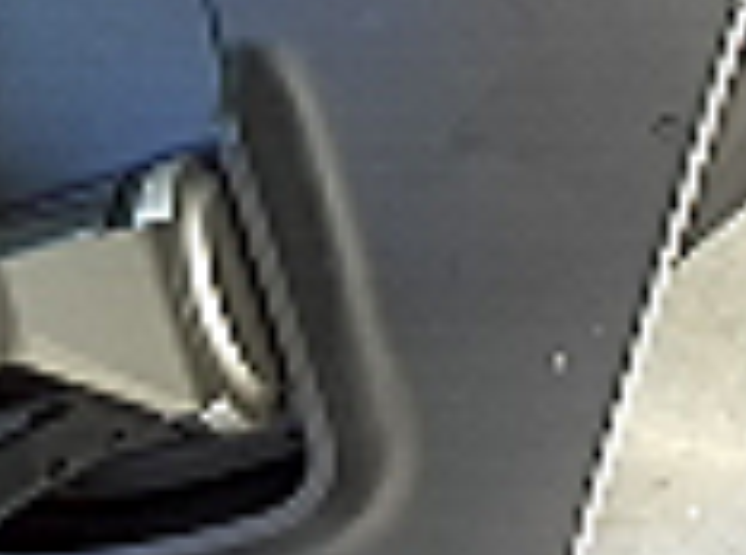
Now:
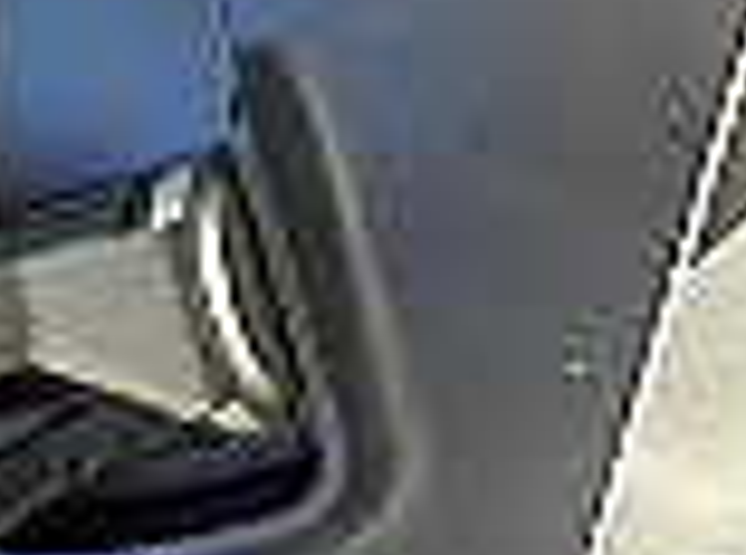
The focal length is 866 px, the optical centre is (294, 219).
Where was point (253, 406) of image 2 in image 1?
[241, 406]
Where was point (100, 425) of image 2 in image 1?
[81, 425]
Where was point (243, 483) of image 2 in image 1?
[227, 482]
